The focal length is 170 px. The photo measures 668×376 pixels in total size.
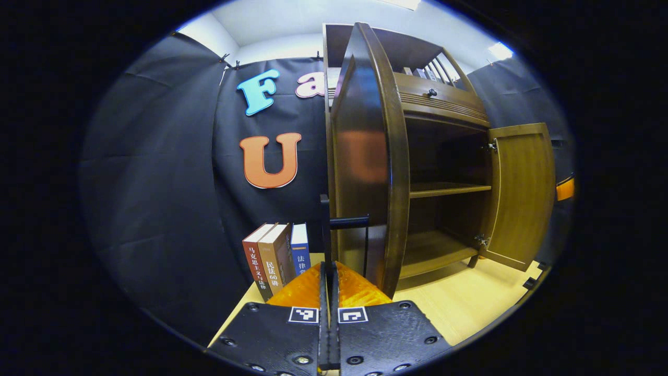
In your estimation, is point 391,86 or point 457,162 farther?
point 457,162

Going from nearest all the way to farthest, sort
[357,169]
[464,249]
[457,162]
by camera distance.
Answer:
[357,169]
[464,249]
[457,162]

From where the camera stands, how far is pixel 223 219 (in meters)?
0.718

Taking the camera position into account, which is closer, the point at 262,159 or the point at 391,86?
the point at 391,86

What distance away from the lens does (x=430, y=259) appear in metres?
0.433

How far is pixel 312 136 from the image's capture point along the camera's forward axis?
2.428 ft

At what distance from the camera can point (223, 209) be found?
0.714 m

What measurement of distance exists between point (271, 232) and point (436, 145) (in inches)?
29.17

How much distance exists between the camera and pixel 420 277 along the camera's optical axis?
43.6 centimetres

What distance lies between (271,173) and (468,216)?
0.860 m

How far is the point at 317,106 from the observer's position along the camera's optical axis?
2.392 feet

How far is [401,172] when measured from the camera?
10.9cm

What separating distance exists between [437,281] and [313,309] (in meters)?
0.563

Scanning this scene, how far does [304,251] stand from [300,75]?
3.092 feet

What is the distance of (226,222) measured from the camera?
724 mm

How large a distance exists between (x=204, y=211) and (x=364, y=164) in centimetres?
73.9

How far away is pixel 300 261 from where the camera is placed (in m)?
0.327

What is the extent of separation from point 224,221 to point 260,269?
54.9cm

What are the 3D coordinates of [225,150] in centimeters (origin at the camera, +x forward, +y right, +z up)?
(67.6, -51.6, 21.9)

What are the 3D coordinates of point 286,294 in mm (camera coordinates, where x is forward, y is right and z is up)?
(84, -28, -75)

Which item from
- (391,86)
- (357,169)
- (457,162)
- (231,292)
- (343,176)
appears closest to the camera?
(391,86)

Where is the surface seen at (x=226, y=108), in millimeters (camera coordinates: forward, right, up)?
(647, -551, 483)
